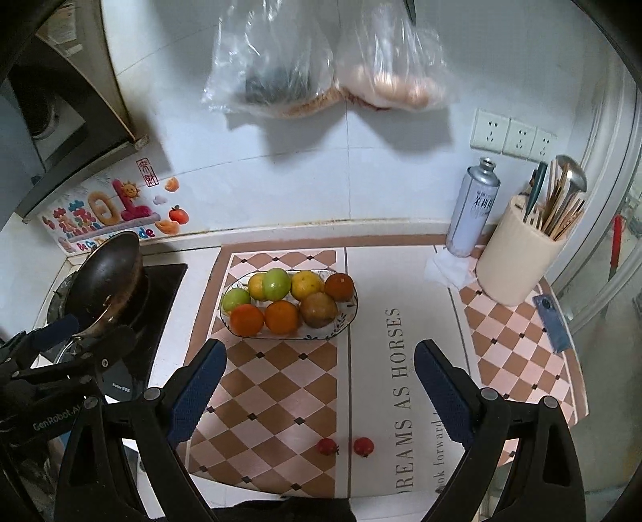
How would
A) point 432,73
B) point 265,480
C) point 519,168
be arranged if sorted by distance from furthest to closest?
point 519,168
point 265,480
point 432,73

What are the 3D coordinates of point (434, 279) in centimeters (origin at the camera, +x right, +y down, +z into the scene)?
(25.8, 1.4, 51.6)

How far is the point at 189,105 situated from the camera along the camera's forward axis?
13.96 inches

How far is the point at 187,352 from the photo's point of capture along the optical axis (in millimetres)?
458

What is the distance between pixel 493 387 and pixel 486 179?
1.334 ft

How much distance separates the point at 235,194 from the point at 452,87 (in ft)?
1.639

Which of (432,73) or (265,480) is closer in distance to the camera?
(432,73)

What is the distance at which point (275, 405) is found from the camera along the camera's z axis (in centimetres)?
38.4

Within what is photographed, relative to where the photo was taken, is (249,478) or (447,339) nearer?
(249,478)

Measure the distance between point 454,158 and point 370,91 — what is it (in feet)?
0.877

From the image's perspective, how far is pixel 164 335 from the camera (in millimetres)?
487

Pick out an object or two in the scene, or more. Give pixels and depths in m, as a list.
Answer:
- plate (348, 317): 0.460 m

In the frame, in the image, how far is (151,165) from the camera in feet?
1.483

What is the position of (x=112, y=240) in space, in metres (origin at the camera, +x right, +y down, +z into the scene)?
(-0.583, -0.092, 0.514)

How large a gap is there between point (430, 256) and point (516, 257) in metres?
0.221

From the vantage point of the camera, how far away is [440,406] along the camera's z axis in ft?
0.263

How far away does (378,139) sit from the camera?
428mm

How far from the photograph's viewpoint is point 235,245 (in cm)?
64.8
